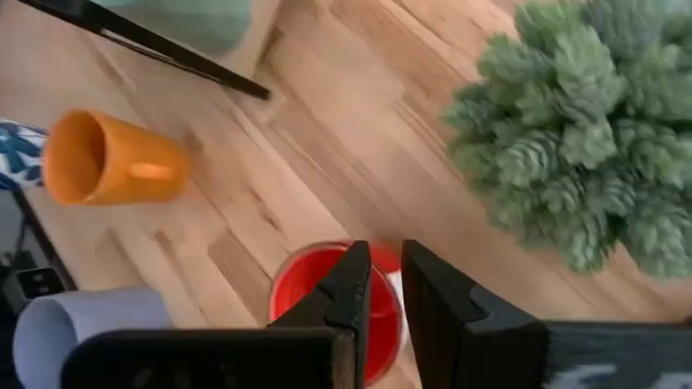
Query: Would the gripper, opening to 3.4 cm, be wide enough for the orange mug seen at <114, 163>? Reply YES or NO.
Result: NO
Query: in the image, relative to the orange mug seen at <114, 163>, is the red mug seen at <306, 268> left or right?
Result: Right
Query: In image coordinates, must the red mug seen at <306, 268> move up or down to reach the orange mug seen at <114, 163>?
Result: Up
